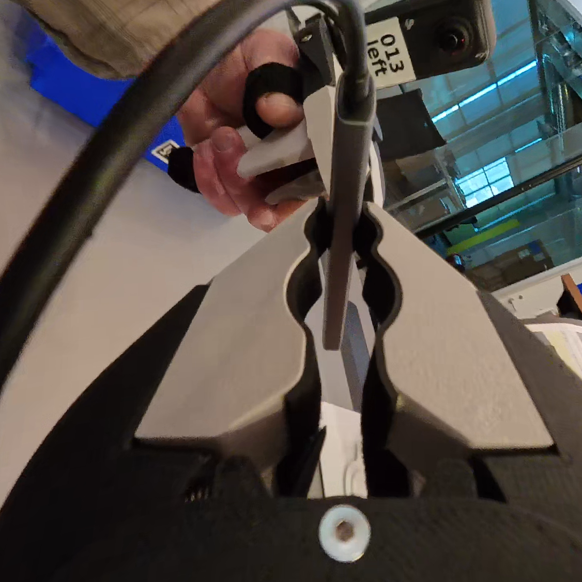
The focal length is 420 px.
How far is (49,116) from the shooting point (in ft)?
1.250

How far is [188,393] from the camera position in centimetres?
7.5

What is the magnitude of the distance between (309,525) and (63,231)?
47 millimetres

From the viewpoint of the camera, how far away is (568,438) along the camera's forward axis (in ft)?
0.205

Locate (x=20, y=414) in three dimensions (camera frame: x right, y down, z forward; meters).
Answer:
(-0.159, 0.070, 0.283)

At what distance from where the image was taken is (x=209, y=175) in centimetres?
23.3

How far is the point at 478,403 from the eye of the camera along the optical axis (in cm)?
6.9

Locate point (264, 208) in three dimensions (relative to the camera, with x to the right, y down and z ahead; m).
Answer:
(-0.012, -0.045, 0.217)

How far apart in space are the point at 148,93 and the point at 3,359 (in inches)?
1.50

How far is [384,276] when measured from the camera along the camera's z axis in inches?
3.86

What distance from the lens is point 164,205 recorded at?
464 millimetres

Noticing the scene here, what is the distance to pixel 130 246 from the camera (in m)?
0.403

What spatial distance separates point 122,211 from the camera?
1.343 ft

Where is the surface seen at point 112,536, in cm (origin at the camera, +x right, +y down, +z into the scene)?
(-2.0, 2.8, 5.6)
